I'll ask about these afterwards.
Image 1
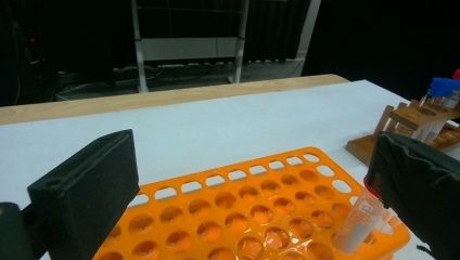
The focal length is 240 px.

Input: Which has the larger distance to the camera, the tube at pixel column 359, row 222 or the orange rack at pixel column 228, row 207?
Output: orange rack
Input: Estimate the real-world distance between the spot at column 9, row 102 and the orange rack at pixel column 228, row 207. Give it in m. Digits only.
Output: 1.431
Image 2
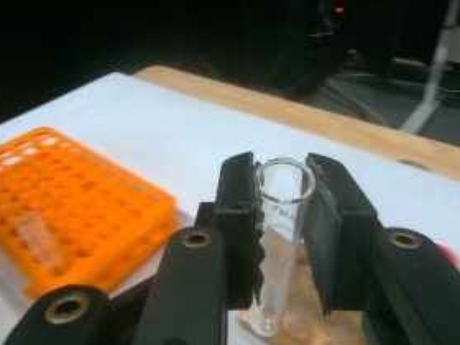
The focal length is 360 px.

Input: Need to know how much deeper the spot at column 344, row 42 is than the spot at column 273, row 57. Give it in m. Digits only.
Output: 0.429
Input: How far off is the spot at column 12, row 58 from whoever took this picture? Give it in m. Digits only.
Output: 1.094
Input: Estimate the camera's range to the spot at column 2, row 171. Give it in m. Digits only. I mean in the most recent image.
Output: 0.382
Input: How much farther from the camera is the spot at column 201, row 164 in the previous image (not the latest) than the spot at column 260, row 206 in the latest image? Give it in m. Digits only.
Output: 0.224
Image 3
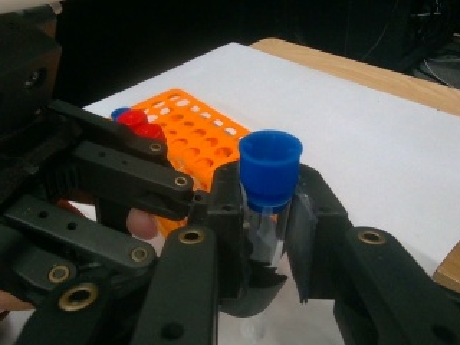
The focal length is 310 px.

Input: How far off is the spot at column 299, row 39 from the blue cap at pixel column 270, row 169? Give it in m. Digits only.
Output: 1.721
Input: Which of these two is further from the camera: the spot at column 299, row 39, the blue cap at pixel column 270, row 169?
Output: spot at column 299, row 39
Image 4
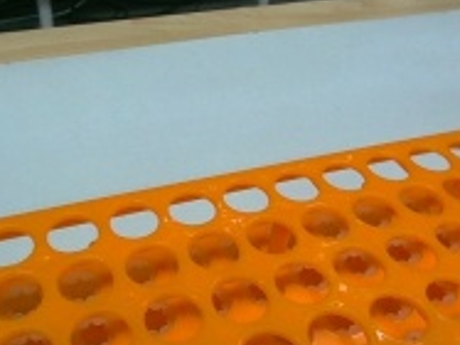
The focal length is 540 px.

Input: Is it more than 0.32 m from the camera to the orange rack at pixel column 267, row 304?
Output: no
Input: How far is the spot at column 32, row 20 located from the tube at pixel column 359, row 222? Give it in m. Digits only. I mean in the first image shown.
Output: 2.099
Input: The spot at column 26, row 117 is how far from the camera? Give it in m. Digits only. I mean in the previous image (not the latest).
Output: 0.123
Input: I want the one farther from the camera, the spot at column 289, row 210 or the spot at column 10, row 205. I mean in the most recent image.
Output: spot at column 10, row 205
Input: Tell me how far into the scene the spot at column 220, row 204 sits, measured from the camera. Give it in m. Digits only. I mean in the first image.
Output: 0.202
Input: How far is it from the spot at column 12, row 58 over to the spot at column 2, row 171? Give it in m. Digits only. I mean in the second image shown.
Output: 0.896
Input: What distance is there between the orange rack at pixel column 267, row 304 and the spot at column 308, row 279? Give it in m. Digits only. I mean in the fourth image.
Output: 0.022
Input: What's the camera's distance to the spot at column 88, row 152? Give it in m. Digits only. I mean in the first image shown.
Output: 0.069
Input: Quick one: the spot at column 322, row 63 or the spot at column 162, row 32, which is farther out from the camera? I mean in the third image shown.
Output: spot at column 162, row 32
